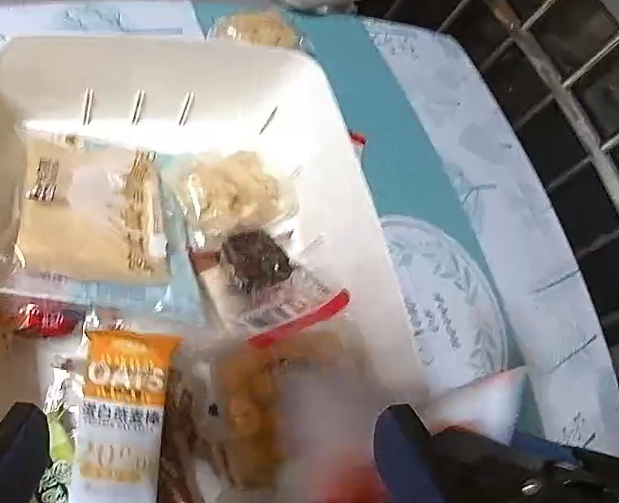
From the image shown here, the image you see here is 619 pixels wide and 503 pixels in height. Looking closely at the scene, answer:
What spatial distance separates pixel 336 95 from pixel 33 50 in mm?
308

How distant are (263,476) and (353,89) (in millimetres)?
406

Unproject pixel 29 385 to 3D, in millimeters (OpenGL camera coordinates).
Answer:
(-162, -79, -253)

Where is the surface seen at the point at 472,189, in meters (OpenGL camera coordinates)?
(0.187, 0.070, -0.546)

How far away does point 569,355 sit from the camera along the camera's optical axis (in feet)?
1.722

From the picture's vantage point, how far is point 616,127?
672 millimetres

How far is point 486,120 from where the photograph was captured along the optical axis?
63.8 centimetres

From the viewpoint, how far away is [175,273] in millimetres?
300

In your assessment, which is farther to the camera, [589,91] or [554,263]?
[589,91]

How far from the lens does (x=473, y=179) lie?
55.7 cm

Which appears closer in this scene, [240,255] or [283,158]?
[240,255]

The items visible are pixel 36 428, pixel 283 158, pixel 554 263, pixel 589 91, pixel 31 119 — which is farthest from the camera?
pixel 589 91

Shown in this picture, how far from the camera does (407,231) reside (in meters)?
0.462

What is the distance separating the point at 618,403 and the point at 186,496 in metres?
0.576

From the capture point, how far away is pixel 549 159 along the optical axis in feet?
2.526

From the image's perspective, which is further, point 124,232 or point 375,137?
point 375,137

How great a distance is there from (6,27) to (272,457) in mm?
411

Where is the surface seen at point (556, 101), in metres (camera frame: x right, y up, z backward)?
(0.413, 0.243, -0.723)

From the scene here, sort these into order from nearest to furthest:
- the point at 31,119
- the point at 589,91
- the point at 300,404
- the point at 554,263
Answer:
1. the point at 300,404
2. the point at 31,119
3. the point at 554,263
4. the point at 589,91

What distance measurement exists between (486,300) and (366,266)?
0.215 meters

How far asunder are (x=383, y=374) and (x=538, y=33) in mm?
709

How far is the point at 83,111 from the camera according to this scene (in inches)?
13.17

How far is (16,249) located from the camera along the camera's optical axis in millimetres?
236
